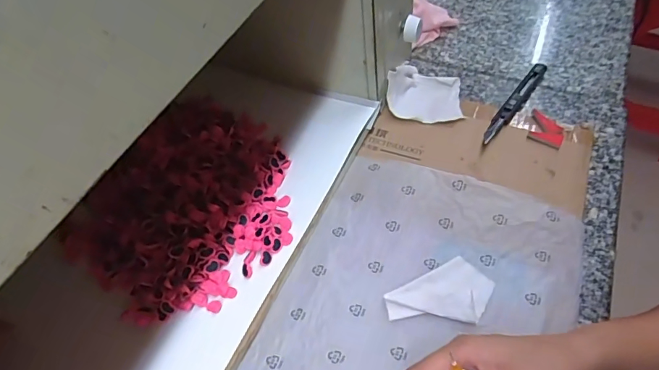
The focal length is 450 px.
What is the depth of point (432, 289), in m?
0.350
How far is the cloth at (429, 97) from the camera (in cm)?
47.8
